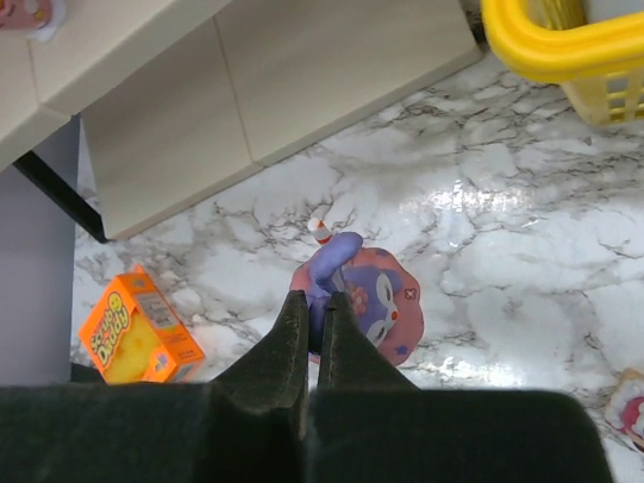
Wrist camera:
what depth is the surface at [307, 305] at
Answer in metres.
0.131 m
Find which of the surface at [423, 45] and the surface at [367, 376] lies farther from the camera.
the surface at [423, 45]
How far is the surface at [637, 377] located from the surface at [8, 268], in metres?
0.689 m
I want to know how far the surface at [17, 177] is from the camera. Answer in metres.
0.606 m
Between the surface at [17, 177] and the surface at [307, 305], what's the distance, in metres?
0.618 m
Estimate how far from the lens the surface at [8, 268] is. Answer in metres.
0.606 m
